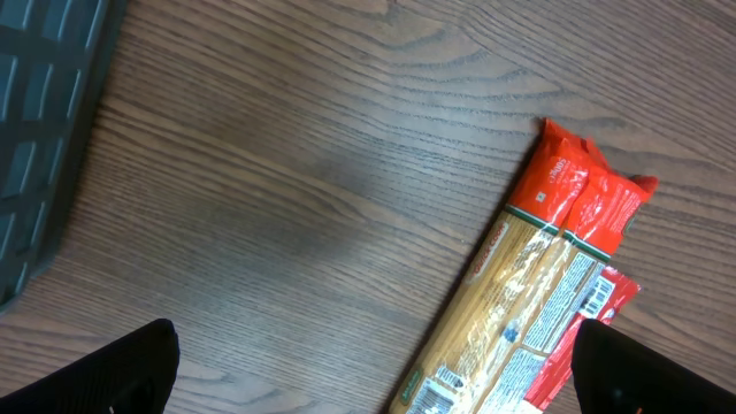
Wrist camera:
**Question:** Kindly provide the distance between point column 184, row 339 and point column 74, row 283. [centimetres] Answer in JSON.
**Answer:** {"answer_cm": 8.4}

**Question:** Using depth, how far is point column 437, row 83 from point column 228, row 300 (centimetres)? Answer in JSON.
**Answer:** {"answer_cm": 21.3}

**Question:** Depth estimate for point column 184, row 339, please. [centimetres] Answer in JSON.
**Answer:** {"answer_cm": 27.3}

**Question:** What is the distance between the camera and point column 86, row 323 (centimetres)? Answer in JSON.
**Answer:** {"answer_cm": 26.4}

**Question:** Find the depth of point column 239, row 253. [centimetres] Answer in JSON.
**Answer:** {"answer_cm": 26.3}

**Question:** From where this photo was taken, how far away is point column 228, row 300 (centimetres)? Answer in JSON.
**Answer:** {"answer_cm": 27.0}

